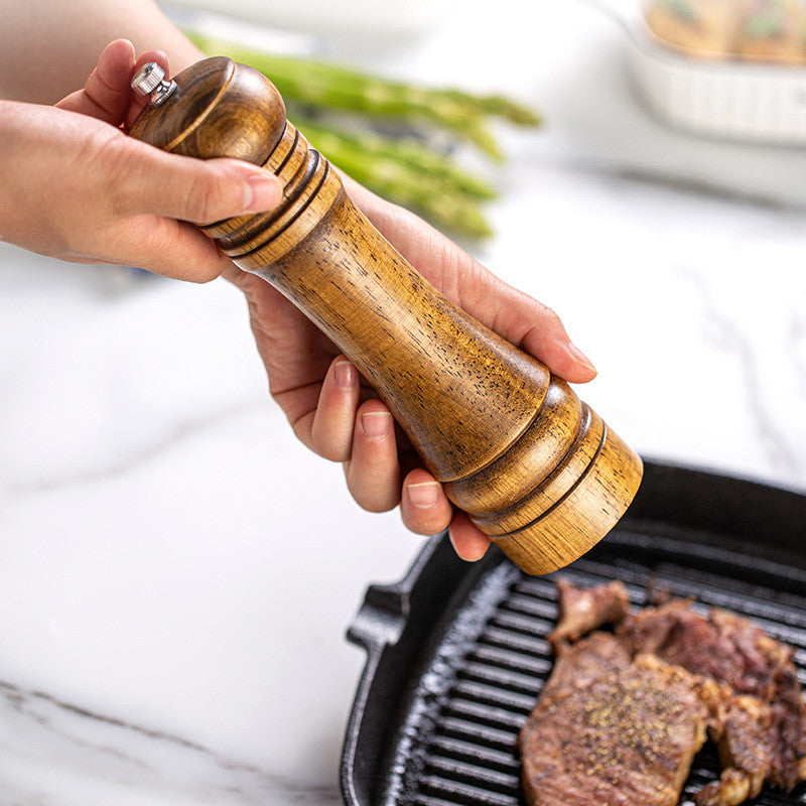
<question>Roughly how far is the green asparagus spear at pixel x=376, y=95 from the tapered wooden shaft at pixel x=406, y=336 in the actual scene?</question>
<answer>0.388 meters</answer>
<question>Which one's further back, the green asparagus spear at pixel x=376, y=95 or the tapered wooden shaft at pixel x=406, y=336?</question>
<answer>the green asparagus spear</answer>
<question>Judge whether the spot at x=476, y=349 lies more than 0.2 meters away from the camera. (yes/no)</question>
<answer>yes</answer>
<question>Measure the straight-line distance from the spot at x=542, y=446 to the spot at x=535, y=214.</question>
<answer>0.336 meters</answer>
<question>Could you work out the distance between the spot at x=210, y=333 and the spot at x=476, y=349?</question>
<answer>0.268 meters</answer>
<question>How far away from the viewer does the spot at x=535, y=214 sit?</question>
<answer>0.754 meters</answer>
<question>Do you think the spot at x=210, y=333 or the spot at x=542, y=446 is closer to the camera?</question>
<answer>the spot at x=542, y=446</answer>
